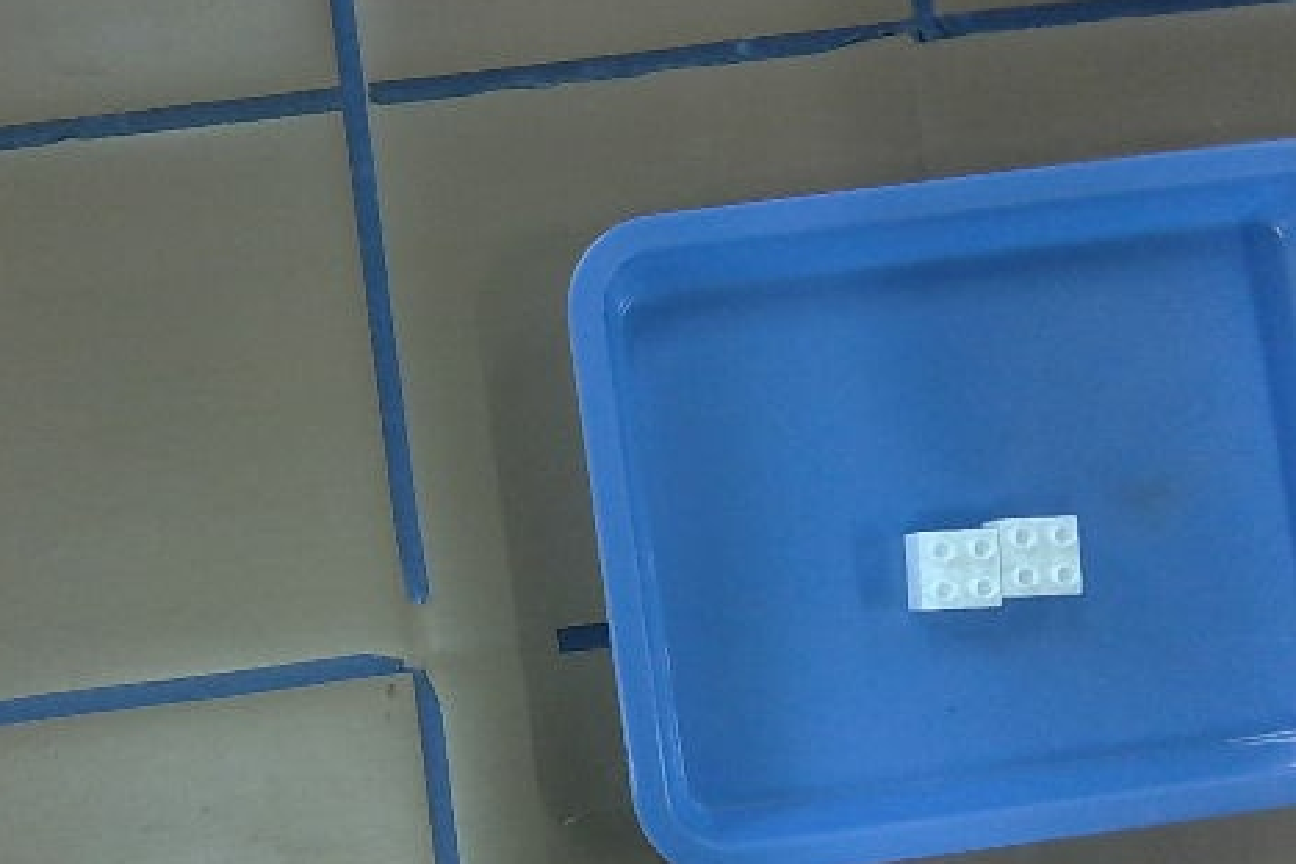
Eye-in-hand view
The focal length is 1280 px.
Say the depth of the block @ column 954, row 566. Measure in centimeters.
The block @ column 954, row 566 sits about 51.7 centimeters away.
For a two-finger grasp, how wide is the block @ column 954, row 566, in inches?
The block @ column 954, row 566: about 1.4 inches.
